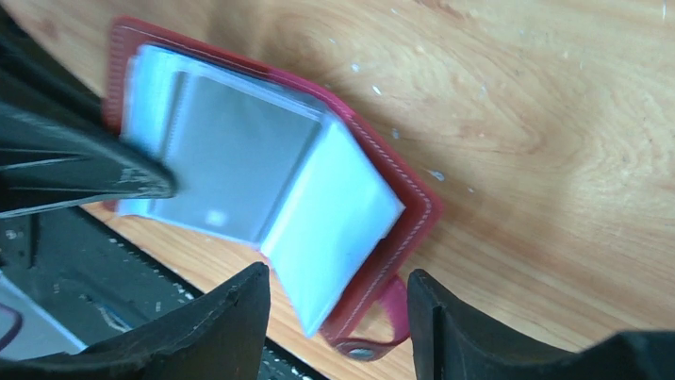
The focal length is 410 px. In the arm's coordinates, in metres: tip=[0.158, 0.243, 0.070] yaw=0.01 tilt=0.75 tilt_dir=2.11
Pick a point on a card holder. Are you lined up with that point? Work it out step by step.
Card holder: at (375, 285)
Spot straight below the gripper: (354, 261)
Gap right in the picture ≈ 0.005 m
Gap up in the picture ≈ -0.014 m
Picture right, in the arm's axes = (cos(yaw), sin(yaw)) = (cos(0.01), sin(0.01)) = (1.000, 0.010)
Picture up, in the arm's axes = (-sin(yaw), cos(yaw)) = (-0.010, 1.000)
Move = gap right × picture right + gap up × picture up = 0.005 × (1.000, 0.010) + (-0.014) × (-0.010, 1.000) = (0.005, -0.014) m
Goal = tip + move = (0.158, 0.243) + (0.005, -0.014) = (0.163, 0.229) m
Distance to move = √(0.005² + (-0.014)²) = 0.015 m
Lined up (within 0.02 m)? 0.015 < 0.02, so yes
